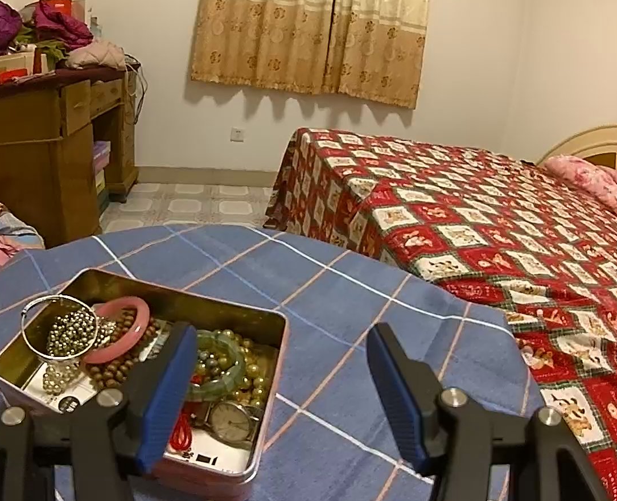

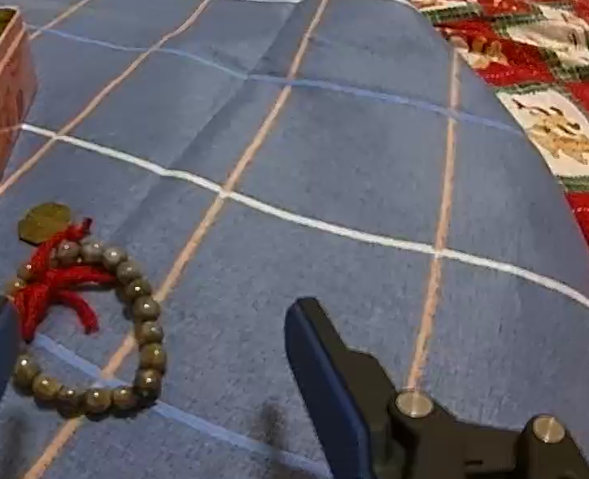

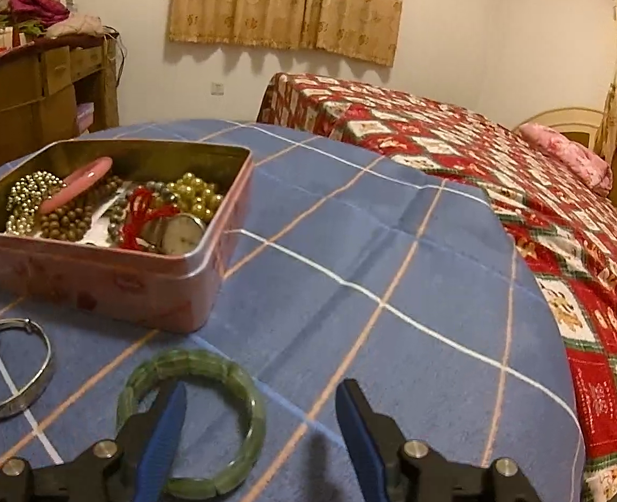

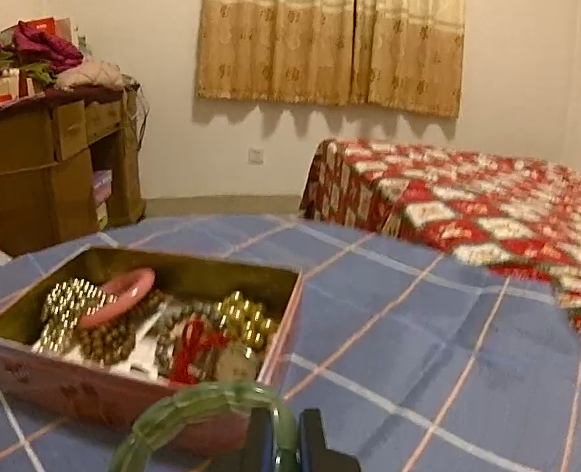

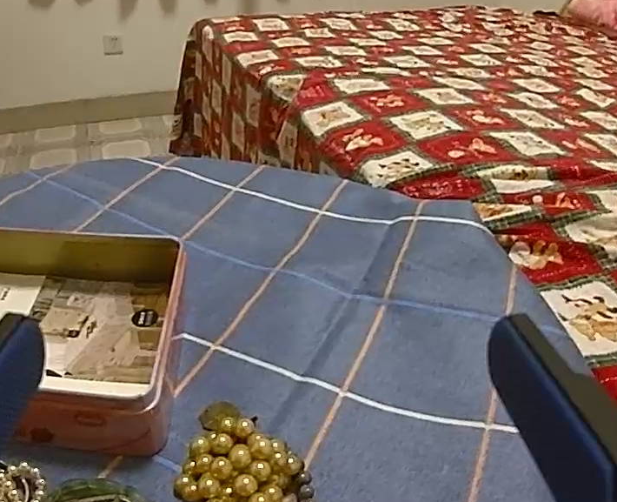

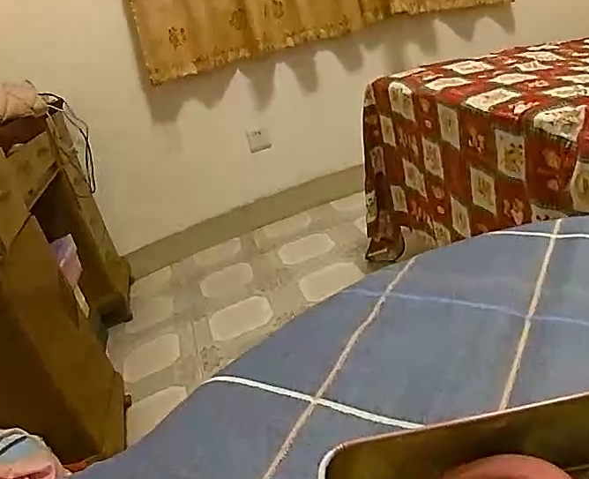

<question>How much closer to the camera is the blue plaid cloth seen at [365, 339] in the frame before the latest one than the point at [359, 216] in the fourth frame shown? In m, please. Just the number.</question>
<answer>0.63</answer>
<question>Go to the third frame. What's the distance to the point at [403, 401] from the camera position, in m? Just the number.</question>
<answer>0.15</answer>
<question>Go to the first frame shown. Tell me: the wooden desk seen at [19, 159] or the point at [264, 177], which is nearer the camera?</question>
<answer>wooden desk seen at [19, 159]</answer>
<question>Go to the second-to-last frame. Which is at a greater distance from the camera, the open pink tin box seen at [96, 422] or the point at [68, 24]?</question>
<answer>point at [68, 24]</answer>
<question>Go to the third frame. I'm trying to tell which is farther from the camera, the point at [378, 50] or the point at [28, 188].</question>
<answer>point at [378, 50]</answer>
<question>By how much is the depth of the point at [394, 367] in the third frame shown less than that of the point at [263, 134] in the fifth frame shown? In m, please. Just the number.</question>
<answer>0.79</answer>
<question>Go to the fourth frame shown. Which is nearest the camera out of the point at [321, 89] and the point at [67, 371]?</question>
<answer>point at [67, 371]</answer>
